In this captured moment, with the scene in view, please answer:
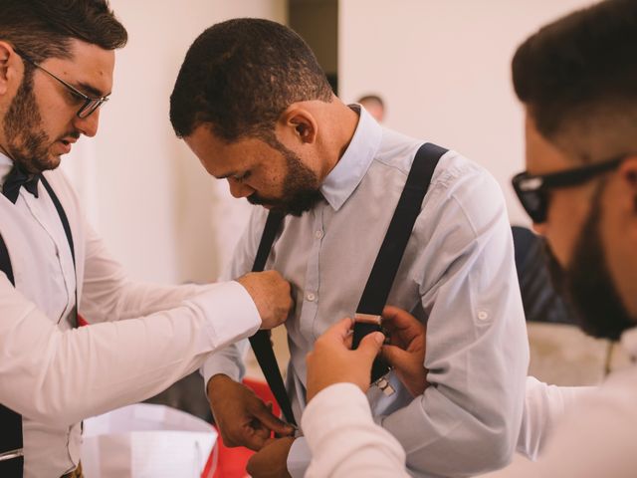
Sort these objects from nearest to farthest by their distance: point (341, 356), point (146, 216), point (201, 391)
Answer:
1. point (341, 356)
2. point (201, 391)
3. point (146, 216)

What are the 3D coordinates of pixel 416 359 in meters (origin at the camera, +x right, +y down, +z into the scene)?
(0.18, 0.22, 1.03)

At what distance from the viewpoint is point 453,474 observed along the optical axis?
1034 mm

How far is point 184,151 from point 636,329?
12.7 feet

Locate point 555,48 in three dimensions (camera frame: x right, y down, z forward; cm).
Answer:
(29, -23, 69)

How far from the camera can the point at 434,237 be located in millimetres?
1006

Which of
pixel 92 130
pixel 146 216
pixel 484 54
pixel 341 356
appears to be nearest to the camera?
pixel 341 356

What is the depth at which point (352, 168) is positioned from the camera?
3.76ft

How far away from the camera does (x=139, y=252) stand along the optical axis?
351 centimetres

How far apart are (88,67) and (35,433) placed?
0.79 metres

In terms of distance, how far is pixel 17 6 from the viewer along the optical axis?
1.15 m

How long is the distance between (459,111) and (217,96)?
12.4ft

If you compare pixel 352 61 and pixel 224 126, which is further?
pixel 352 61

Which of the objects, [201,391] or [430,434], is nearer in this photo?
[430,434]

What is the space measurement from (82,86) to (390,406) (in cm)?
94

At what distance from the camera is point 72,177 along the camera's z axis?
9.30ft

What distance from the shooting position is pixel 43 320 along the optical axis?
1023 millimetres

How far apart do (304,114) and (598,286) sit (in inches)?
23.9

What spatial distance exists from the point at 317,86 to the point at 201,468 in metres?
1.10

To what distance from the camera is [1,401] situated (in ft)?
3.34

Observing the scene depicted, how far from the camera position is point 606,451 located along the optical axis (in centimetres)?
61

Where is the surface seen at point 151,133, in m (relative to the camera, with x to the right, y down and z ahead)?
(-1.08, -0.68, 3.64)

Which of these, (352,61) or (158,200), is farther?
(352,61)
